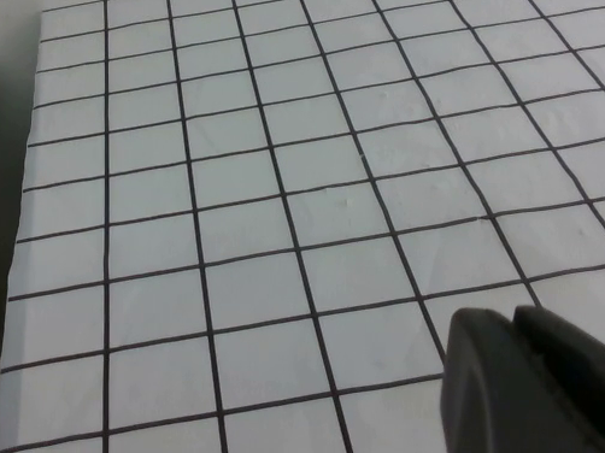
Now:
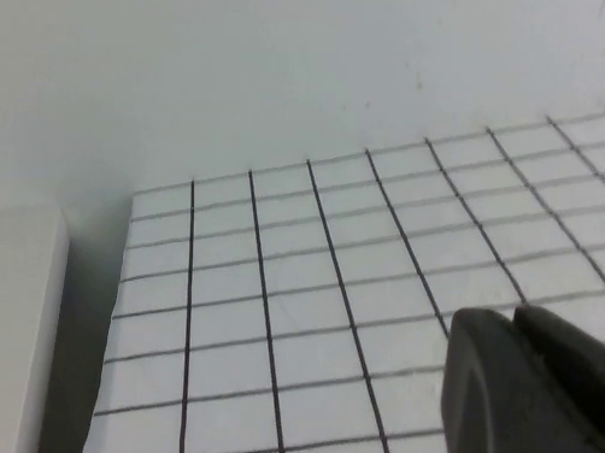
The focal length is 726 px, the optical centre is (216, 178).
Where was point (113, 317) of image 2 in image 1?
[28, 145]
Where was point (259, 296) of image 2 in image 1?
[178, 121]
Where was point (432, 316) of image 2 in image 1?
[347, 135]
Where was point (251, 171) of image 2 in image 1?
out of view
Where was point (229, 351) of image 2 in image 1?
[149, 176]
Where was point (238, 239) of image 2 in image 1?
[155, 61]
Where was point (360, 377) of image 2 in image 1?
[278, 197]
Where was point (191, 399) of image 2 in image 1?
[112, 224]
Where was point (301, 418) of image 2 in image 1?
[221, 238]
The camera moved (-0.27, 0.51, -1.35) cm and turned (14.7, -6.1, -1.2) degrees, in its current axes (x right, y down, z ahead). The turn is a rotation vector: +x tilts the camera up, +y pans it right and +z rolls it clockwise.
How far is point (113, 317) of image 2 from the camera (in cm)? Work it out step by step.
Same point in image 1: (28, 145)
Lens distortion: small
Corrected for the turn = (28, 145) rotated by (-14.7, 6.1, 1.2) degrees = (105, 329)
Shift in y = 329 - 317 = 12 px
Pixels from centre = 329 - 178 = 151 px
Depth = (focal length × move down - pixels from centre × move ahead) / shift = (726 × 0.51 - 151 × (-1.35)) / 12 = (370.26 - (-203.85)) / 12 = 574.11 / 12 = 47.8 cm
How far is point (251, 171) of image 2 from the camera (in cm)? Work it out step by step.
Same point in image 1: out of view, so can't triangulate
Depth ≈ 61.3 cm
